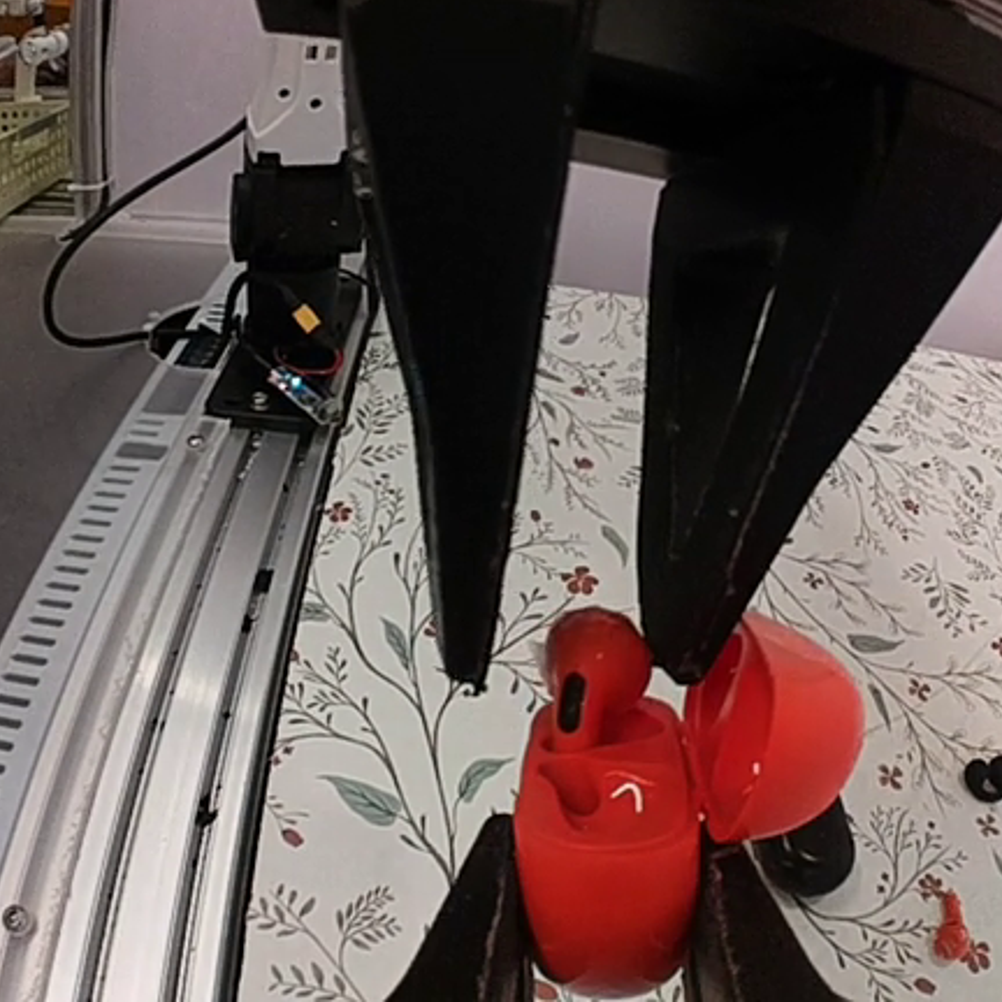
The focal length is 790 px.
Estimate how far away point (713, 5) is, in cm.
6.3
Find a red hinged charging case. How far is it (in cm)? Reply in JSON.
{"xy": [761, 748], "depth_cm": 7.3}
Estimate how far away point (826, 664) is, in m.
0.087
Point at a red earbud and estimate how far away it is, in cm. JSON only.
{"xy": [597, 664], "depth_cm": 9.7}
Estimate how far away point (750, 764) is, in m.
0.073
